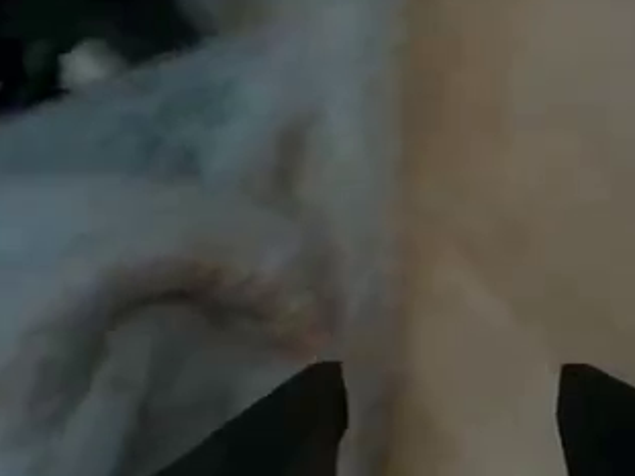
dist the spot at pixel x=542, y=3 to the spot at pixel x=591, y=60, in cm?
2.1 cm

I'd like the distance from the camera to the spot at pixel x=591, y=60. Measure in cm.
14.2 cm

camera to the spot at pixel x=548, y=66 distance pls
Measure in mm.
151 mm

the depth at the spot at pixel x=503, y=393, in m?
0.157 m

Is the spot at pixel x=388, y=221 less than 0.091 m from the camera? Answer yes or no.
no

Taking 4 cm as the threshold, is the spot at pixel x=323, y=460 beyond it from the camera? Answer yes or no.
yes

